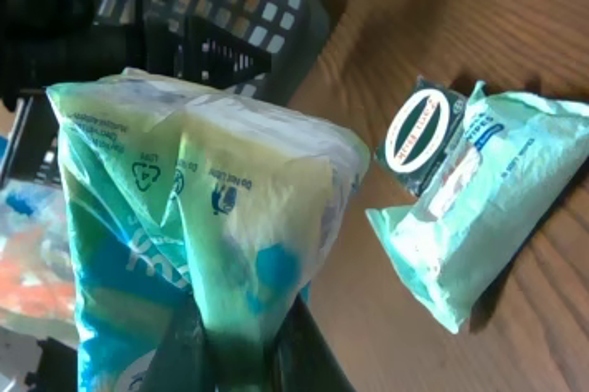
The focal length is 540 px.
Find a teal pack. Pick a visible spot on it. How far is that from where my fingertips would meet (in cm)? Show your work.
Where the fingertips would meet: at (225, 333), depth ≈ 9.5 cm
Teal pack: at (454, 237), depth ≈ 25.6 cm
Ahead = object depth - fingertip depth = 25.6 - 9.5 = 16.1 cm
Right of the fingertips ≈ 10.9 cm
Down from the fingertips ≈ 1.3 cm
Straight-line distance = √(ahead² + right² + down²) = √(16.1² + 10.9² + 1.3²) = 19.5 cm
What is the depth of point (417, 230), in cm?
27.3
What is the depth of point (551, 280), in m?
0.235
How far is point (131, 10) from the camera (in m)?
0.456
